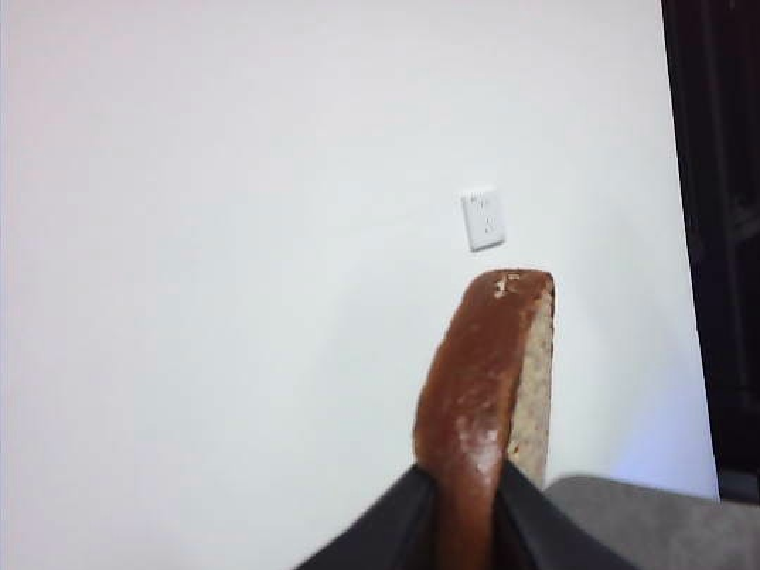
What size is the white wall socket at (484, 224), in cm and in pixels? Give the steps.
Physical span ≈ 10.0 cm
Edge pixels: (477, 187), (489, 248)
Span in the image = √((489 − 477)² + (248 − 187)²) = 62 px
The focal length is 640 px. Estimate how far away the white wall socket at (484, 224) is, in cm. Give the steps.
Depth = focal length × physical span ÷ span in the image = 640 × 10.0 ÷ 62 = 103.2 cm
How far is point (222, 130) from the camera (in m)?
0.72
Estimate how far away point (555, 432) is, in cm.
121.8
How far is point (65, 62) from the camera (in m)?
0.61
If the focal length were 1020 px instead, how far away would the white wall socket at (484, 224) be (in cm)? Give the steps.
Depth = focal length × physical span ÷ span in the image = 1020 × 10.0 ÷ 62 = 164.5 cm
